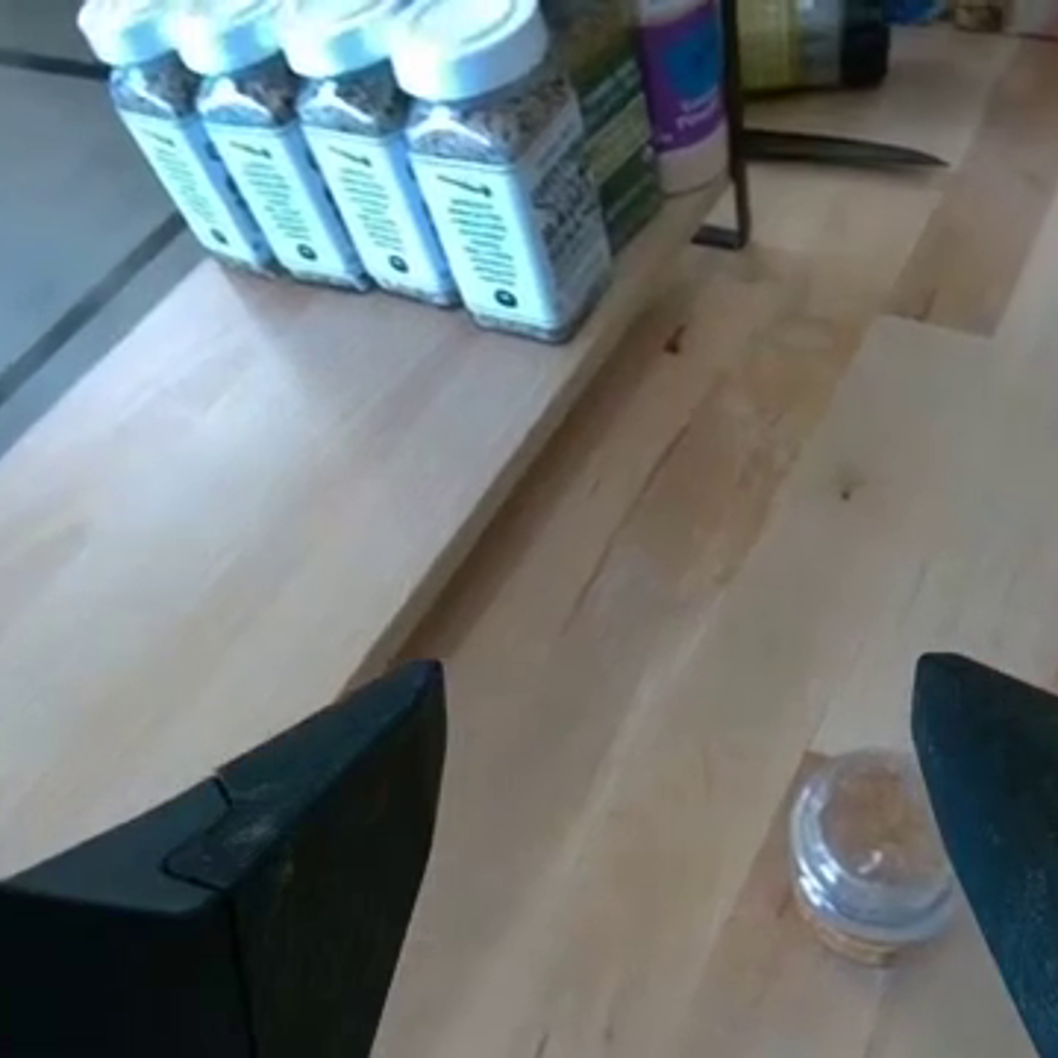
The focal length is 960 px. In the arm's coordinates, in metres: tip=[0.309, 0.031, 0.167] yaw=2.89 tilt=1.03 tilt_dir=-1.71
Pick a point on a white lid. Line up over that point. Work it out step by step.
White lid: pixel (468, 48)
Spot straight below the gripper: (752, 1024)
Gap right in the image: about -0.046 m
Gap up in the image: about 0.214 m
Image right, in the arm's axes = (cos(yaw), sin(yaw)) = (cos(2.89), sin(2.89)) = (-0.969, 0.249)
Image up, in the arm's axes = (-sin(yaw), cos(yaw)) = (-0.249, -0.969)
Move = gap right * image right + gap up * image up = -0.046 * (-0.969, 0.249) + 0.214 * (-0.249, -0.969) = (-0.009, -0.219) m
Goal = tip + move = (0.309, 0.031) + (-0.009, -0.219) = (0.300, -0.188) m
Distance to move = sqrt((-0.009)^2 + (-0.219)^2) = 0.219 m
Lined up before moving (within 0.02 m)? 0.219 >= 0.02, so no
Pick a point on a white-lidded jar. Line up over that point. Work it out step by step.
White-lidded jar: pixel (127, 42)
Spot straight below the gripper: (752, 1024)
Gap right in the image: about -0.168 m
Gap up in the image: about 0.273 m
Image right, in the arm's axes = (cos(yaw), sin(yaw)) = (cos(2.89), sin(2.89)) = (-0.969, 0.249)
Image up, in the arm's axes = (-sin(yaw), cos(yaw)) = (-0.249, -0.969)
Move = gap right * image right + gap up * image up = -0.168 * (-0.969, 0.249) + 0.273 * (-0.249, -0.969) = (0.095, -0.306) m
Goal = tip + move = (0.309, 0.031) + (0.095, -0.306) = (0.404, -0.275) m
Distance to move = sqrt(0.095^2 + (-0.306)^2) = 0.320 m
Lined up before moving (within 0.02 m)? 0.320 >= 0.02, so no
